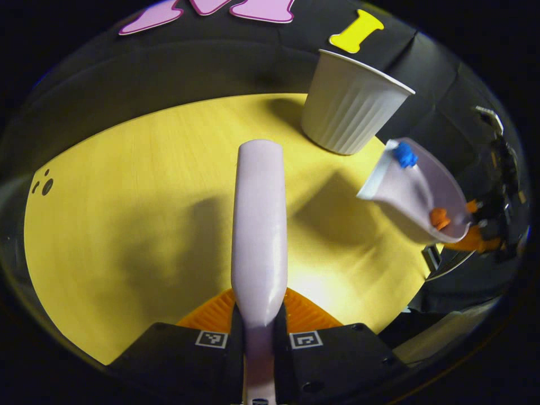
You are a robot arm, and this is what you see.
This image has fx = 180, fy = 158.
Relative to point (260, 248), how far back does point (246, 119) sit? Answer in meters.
0.218
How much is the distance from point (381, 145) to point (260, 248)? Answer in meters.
0.477
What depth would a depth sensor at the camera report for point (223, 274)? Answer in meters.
0.186
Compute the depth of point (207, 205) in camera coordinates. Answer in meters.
0.222
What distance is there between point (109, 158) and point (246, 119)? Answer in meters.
0.279
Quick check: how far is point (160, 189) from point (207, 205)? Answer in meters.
0.076
